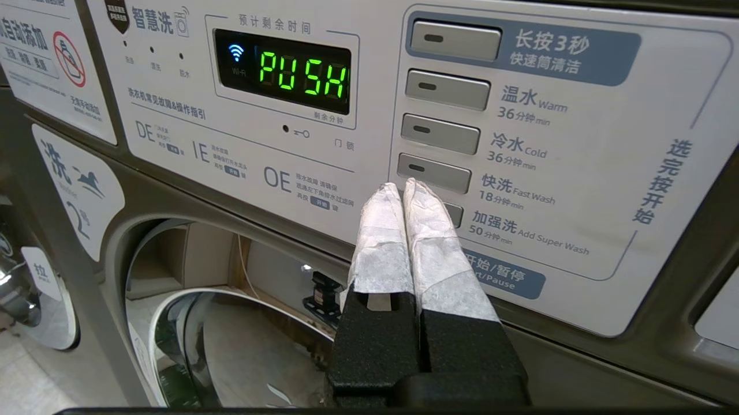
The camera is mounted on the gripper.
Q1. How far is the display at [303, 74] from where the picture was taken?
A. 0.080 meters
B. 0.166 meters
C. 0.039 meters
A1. B. 0.166 meters

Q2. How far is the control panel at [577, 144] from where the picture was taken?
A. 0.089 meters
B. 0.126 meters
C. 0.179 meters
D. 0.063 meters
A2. B. 0.126 meters

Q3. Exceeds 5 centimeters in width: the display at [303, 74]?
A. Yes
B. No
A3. B. No

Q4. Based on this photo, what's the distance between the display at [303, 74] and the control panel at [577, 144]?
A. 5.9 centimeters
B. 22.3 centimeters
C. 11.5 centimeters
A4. C. 11.5 centimeters

